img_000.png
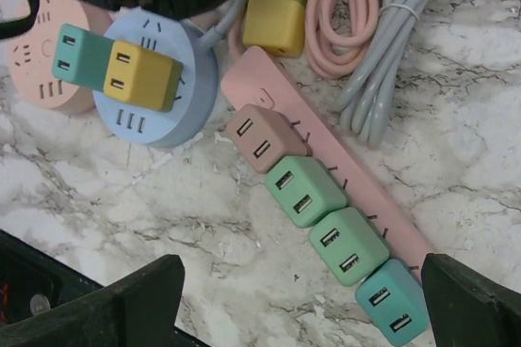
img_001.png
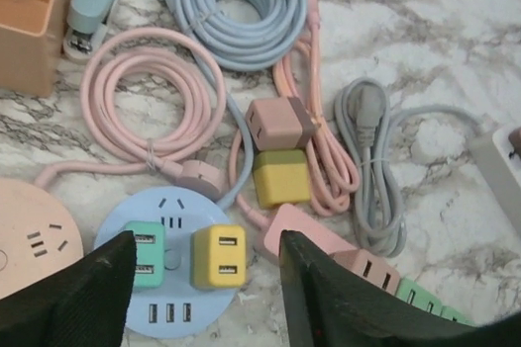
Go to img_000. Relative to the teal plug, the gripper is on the left.
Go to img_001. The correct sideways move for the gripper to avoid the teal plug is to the right.
